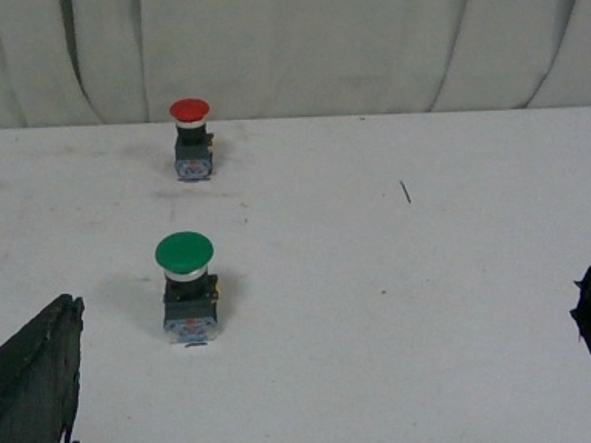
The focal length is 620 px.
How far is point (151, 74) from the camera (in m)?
0.674
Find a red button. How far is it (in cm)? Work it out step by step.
Location: (190, 109)
Endpoints: (170, 110), (208, 110)
Size in the image = 208 - 170 = 38 px
True size ≈ 3.7 cm
Distance = focal length × true size / size in the image = 620 × 3.7 / 38 = 60.4 cm
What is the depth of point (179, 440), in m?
0.371
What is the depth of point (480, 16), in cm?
64.2
